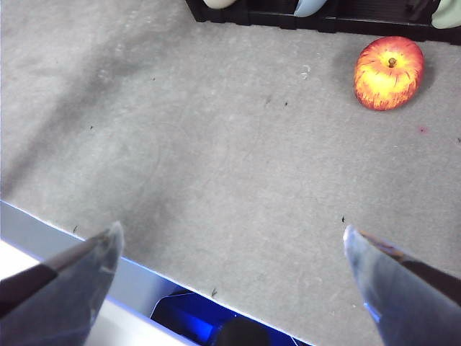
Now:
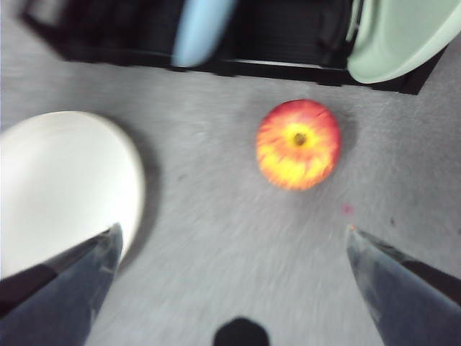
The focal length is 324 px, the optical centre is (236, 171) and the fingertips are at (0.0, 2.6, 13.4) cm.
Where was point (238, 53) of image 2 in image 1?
[340, 13]
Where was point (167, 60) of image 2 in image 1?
[281, 18]
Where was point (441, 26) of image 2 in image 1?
out of view
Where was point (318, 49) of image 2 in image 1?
[406, 13]
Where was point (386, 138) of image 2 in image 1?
[459, 80]
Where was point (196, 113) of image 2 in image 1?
[301, 59]
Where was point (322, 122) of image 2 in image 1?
[411, 50]
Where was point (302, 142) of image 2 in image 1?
[394, 64]
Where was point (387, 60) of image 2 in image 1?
out of view
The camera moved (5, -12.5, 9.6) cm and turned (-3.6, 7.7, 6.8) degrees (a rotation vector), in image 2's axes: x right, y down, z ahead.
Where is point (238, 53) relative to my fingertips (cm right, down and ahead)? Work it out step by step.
Match in image 1: (340, 13)
Lens distortion: small
Corrected for the turn = (340, 13) rotated by (3.6, -7.7, -6.8) degrees = (276, -17)
Disparity in y = -17 − 53 = -70 px
Pixels from centre = -17 − 171 = -188 px
Depth = (focal length × move down − pixels from centre × move ahead) ÷ disparity = (324 × (-12.5) − (-188) × 9.6) ÷ (-70) = (-4050 − (-1804.8)) ÷ (-70) = -2245.2 ÷ (-70) = 32.1 cm
Right of the camera = (x − centre x) × depth ÷ focal length = (238 − 236) × 32.1 ÷ 324 = 0.2 cm
Down from the camera = (y − centre y) × depth ÷ focal length = (53 − 171) × 32.1 ÷ 324 = -11.7 cm
Offset = (right, down, depth) − fingertips = (0.2, -11.7, 32.1) − (0.0, 2.6, 13.4) = (0.2, -14.3, 18.7) cm
Between the fingers? no
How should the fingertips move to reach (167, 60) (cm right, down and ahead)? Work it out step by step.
Match in image 1: (281, 18)
Lens distortion: small
Corrected for the turn = (281, 18) rotated by (3.6, -7.7, -6.8) degrees = (218, -8)
Disparity in y = -8 − 60 = -68 px
Pixels from centre = -8 − 171 = -179 px
Depth = (focal length × move down − pixels from centre × move ahead) ÷ disparity = (324 × (-12.5) − (-179) × 9.6) ÷ (-68) = (-4050 − (-1718.4)) ÷ (-68) = -2331.6 ÷ (-68) = 34.3 cm
Right of the camera = (x − centre x) × depth ÷ focal length = (167 − 236) × 34.3 ÷ 324 = -7.3 cm
Down from the camera = (y − centre y) × depth ÷ focal length = (60 − 171) × 34.3 ÷ 324 = -11.8 cm
Offset = (right, down, depth) − fingertips = (-7.3, -11.8, 34.3) − (0.0, 2.6, 13.4) = (-7.3, -14.4, 20.9) cm
Between the fingers? no
